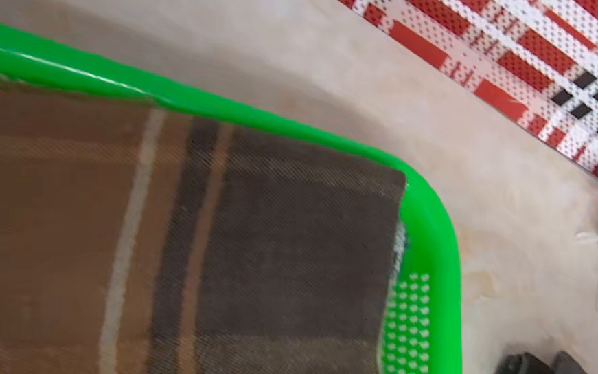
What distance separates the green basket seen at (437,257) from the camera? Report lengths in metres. 0.305 m
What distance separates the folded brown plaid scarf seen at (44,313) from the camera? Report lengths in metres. 0.228 m
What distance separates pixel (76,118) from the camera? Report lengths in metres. 0.253 m
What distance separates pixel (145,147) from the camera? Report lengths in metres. 0.256 m
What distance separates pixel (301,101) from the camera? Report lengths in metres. 0.427 m
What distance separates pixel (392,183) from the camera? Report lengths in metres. 0.285 m
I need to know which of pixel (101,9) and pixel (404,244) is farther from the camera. Pixel (101,9)
